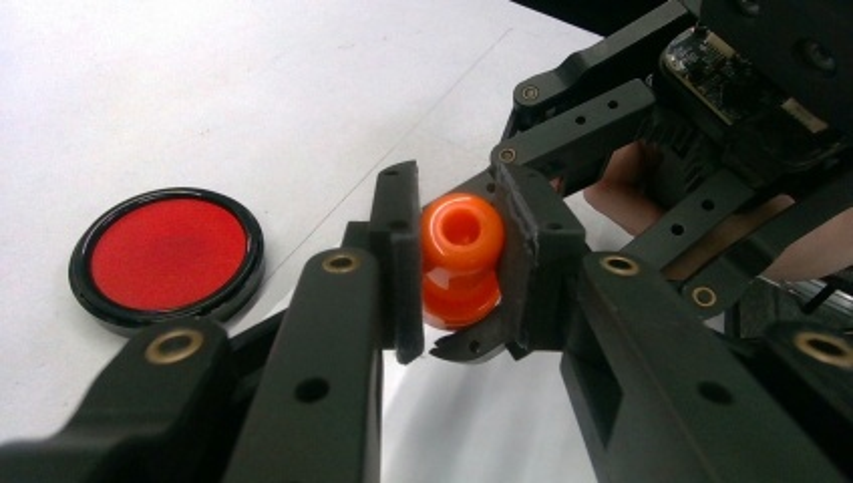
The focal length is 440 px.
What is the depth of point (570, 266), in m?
0.082
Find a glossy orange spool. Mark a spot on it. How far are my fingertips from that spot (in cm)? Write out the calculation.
Where the fingertips would meet: at (445, 222), depth ≈ 10.8 cm
Glossy orange spool: at (459, 220), depth ≈ 10.1 cm
Forward = object depth - fingertip depth = 10.1 - 10.8 = -0.7 cm
Right of the fingertips ≈ 0.3 cm
Down from the fingertips ≈ 0.0 cm
Distance = sqrt(forward^2 + right^2 + down^2) = sqrt((-0.7)^2 + 0.3^2 + 0.0^2) = 0.8 cm
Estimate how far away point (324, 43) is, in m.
0.314
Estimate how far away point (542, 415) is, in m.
0.172
